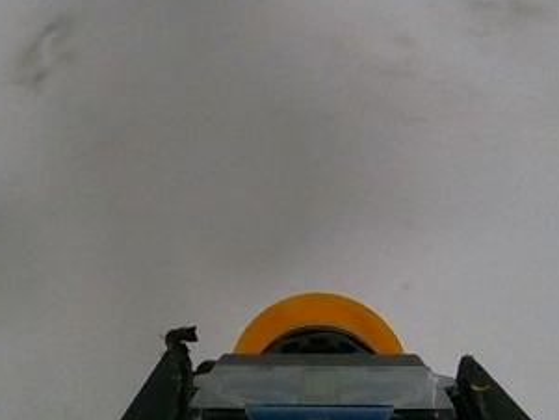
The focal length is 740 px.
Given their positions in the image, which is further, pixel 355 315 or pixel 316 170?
pixel 316 170

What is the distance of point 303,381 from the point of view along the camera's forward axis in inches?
3.69

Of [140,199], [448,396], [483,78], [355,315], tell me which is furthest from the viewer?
[483,78]

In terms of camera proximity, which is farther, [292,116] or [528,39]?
[528,39]

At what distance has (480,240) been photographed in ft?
0.860

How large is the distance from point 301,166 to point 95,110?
74 millimetres

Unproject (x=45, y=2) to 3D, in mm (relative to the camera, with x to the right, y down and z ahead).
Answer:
(-83, -74, 259)

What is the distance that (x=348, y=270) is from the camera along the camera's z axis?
0.252m

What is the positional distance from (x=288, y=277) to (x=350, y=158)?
4.8cm

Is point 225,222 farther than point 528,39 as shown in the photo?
No

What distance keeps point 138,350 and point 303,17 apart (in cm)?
13.3

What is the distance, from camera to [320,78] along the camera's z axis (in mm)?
268

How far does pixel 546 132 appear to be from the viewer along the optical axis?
276 mm

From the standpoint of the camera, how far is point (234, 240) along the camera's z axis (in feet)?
0.814

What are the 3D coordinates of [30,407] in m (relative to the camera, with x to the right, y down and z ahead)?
(-0.077, 0.061, 0.225)

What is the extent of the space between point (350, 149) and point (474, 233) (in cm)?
5.2

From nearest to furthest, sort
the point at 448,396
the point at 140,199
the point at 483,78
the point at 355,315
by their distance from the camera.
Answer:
the point at 448,396
the point at 355,315
the point at 140,199
the point at 483,78

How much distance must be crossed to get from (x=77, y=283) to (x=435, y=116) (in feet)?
0.456

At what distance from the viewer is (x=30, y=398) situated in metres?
0.226

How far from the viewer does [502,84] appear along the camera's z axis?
0.279m

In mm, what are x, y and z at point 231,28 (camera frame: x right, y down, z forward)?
(-18, -66, 267)

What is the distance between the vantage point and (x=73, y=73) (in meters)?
0.254

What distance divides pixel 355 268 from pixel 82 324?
9.2 centimetres
